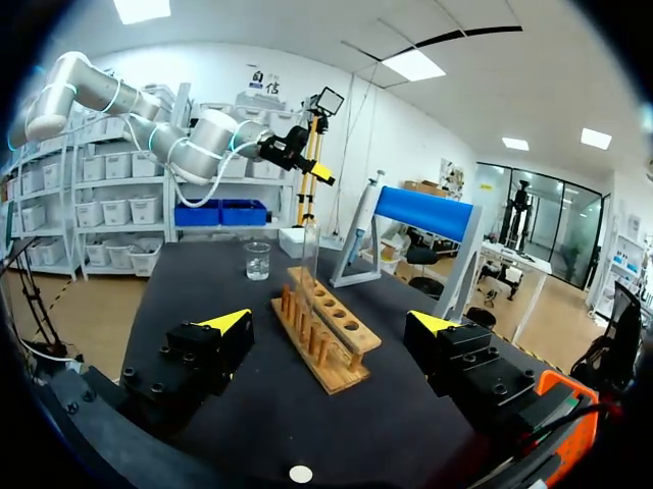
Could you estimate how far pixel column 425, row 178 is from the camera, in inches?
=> 148.0 in
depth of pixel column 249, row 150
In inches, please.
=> 18.6 in
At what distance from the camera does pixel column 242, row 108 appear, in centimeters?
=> 151.8 cm
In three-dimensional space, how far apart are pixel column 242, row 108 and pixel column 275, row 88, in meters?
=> 0.813 m
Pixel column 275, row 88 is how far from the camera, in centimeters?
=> 201.9 cm
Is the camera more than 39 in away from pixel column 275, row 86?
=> yes
